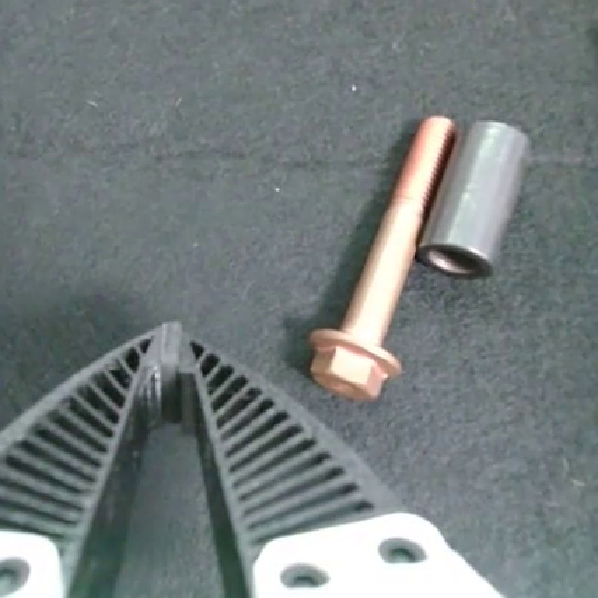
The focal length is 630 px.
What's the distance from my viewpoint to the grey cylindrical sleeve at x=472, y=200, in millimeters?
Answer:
It's roughly 144 millimeters from the lens.
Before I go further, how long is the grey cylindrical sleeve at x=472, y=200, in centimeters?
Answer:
About 3.7 centimeters.
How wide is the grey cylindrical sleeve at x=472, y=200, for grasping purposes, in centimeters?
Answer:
I'd put it at 1.7 centimeters.
